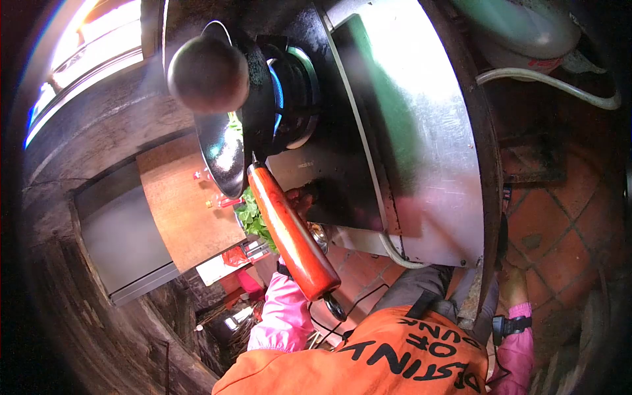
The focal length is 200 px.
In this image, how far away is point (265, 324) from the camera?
311 millimetres

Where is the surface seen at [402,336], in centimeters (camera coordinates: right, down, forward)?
(9.8, 18.7, 21.6)

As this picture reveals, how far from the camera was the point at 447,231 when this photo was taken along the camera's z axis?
0.335 m

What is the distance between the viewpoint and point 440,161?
302 mm

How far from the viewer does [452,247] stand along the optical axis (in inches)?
13.35

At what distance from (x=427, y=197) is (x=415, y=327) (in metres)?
0.231

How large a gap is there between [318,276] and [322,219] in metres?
0.396

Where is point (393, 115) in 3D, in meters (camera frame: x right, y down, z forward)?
(0.114, -0.154, 0.334)

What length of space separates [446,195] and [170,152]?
1.104 metres

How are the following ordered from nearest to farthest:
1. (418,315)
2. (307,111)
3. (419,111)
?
(419,111)
(307,111)
(418,315)

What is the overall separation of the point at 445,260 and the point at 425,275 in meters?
0.218

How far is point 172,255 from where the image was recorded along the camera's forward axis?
0.731m

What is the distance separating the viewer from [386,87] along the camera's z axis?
31.5 centimetres

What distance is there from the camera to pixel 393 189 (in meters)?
0.401

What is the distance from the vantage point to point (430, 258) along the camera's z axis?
0.392 meters

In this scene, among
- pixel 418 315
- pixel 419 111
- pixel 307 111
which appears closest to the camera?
pixel 419 111

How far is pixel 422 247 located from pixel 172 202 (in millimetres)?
1021

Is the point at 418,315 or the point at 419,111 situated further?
the point at 418,315

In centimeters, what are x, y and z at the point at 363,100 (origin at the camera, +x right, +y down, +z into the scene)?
(6.7, -20.3, 37.3)

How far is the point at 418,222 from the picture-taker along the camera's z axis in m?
0.384

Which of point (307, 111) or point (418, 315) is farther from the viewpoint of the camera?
point (418, 315)

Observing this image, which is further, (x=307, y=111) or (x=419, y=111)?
(x=307, y=111)

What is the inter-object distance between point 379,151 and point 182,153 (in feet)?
3.083
